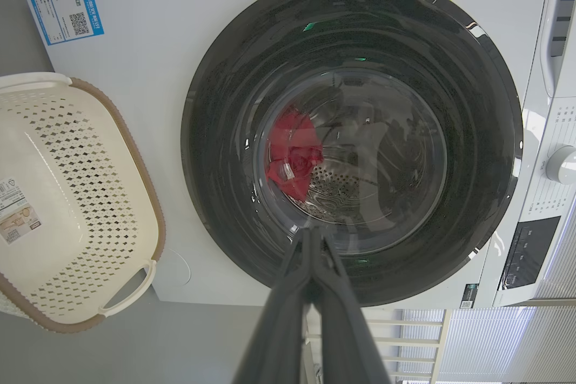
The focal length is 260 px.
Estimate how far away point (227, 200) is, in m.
0.387
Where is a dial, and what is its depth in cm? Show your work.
Location: (565, 164)
Opposite edges: (560, 183), (572, 146)
Apparent size = √((572 − 560)² + (183 − 146)²) = 39 px
Real size ≈ 5.3 cm
Depth = focal length × real size / apparent size = 260 × 5.3 / 39 = 35.3 cm
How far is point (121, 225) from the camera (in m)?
0.427
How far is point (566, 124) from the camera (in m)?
0.336
